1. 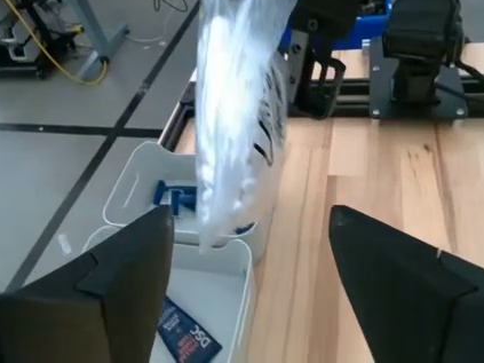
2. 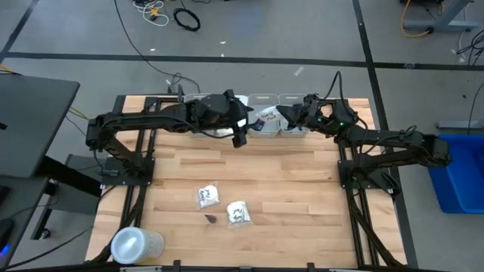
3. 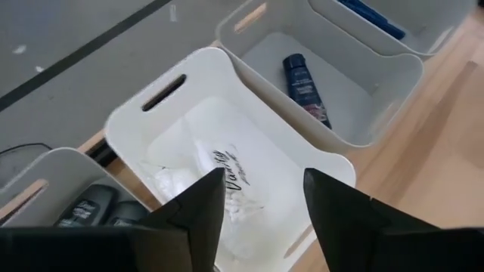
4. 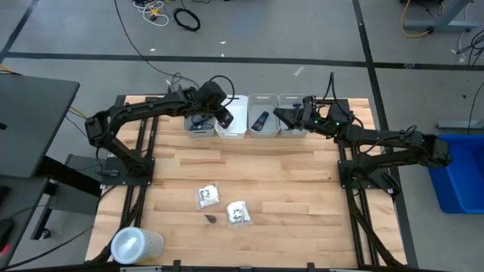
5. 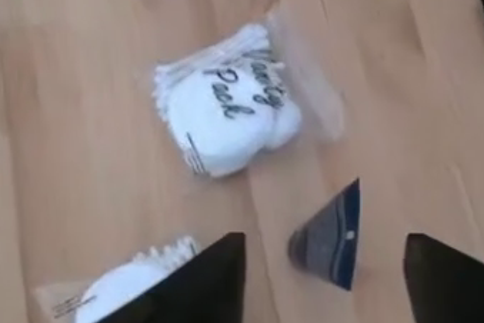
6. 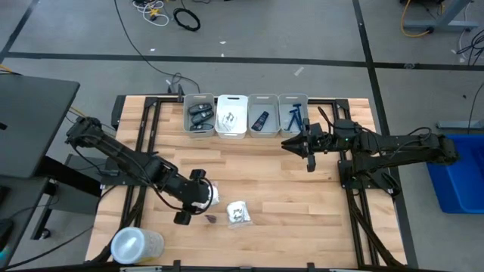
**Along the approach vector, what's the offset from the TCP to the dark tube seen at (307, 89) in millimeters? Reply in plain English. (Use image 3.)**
The remaining forward travel before the fingers are even with the dark tube seen at (307, 89) is 211 mm.

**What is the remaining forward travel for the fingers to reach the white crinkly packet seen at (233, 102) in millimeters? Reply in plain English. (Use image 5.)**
The forward distance from the fingertips along the approach axis to the white crinkly packet seen at (233, 102) is 173 mm.

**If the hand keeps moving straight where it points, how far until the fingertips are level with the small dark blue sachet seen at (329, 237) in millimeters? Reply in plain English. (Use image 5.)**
The approach-axis offset between the TCP and the small dark blue sachet seen at (329, 237) is 93 mm.

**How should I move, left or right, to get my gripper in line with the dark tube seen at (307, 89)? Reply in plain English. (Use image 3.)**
Aligning the TCP with the dark tube seen at (307, 89) requires a shift to the right.

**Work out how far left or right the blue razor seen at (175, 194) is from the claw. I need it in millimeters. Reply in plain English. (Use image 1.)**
The lateral move that lines the hand up with the blue razor seen at (175, 194) is 75 mm to the left.

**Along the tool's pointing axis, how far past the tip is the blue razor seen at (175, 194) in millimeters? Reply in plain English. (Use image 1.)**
Along the gripper's pointing direction, the blue razor seen at (175, 194) lies ahead of the fingertips by 379 mm.

